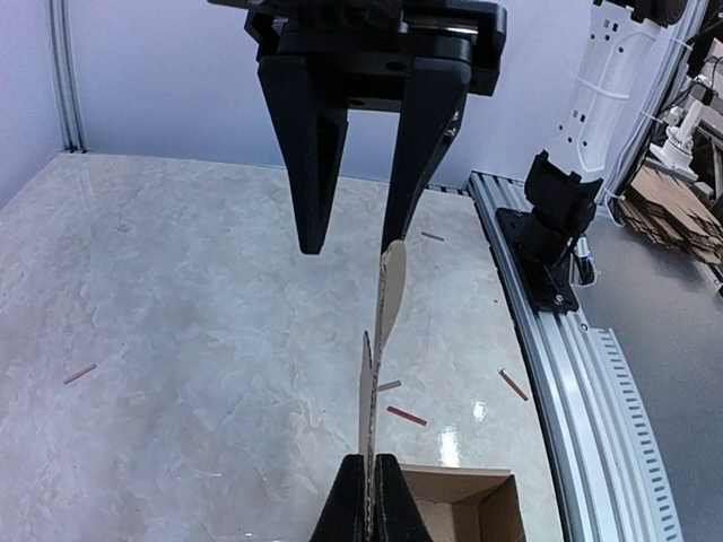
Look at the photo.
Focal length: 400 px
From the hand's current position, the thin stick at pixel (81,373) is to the left.
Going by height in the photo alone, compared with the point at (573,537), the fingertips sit higher.
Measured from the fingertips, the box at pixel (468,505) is 22.3 centimetres away.
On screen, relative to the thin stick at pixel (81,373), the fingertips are lower.
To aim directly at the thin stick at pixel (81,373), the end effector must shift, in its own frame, down.
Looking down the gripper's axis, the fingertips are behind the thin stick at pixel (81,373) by 15.6 centimetres.
